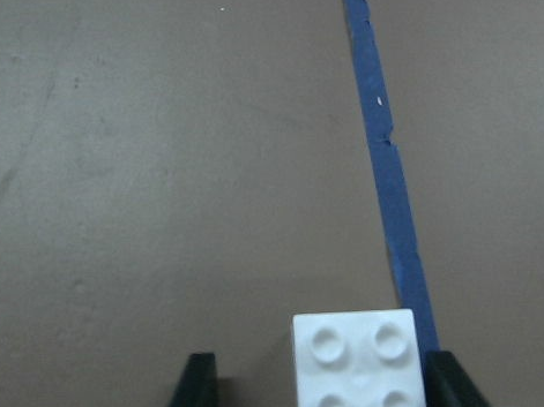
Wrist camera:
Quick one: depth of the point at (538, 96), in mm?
Around 189 millimeters.
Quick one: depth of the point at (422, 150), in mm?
Around 181 millimeters.
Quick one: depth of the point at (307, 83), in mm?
Around 190 millimeters.
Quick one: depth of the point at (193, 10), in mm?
Around 201 millimeters.
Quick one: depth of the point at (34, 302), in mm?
Around 162 millimeters.
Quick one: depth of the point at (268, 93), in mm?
Around 188 millimeters.
